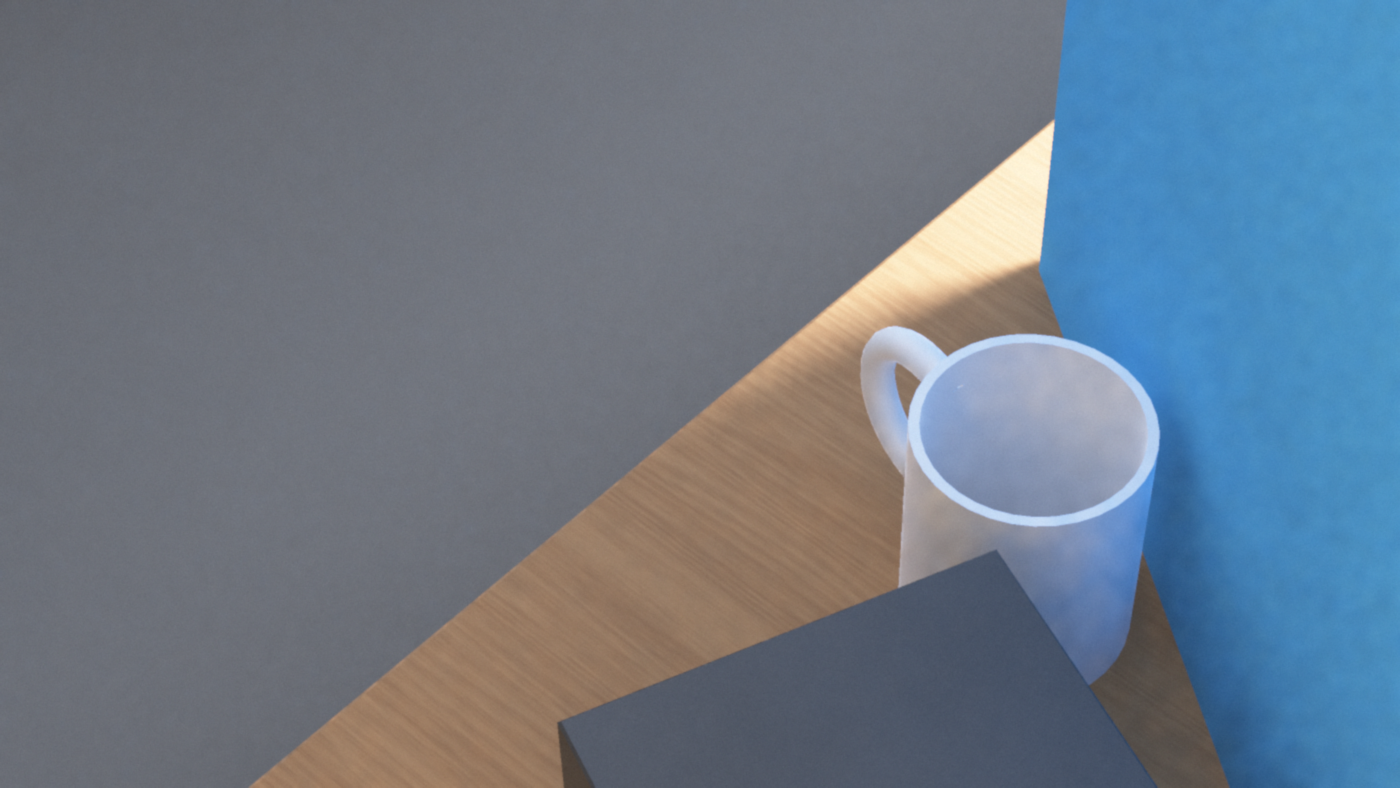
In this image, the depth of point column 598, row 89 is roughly 186.2 cm.
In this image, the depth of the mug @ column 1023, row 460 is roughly 80.2 cm.
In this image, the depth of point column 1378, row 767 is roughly 63.8 cm.
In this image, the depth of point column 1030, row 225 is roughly 90.4 cm.
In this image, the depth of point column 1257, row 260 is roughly 66.8 cm.
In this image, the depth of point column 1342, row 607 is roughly 64.6 cm.
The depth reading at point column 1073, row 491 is 80.4 cm.
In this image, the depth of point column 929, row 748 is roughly 66.7 cm.
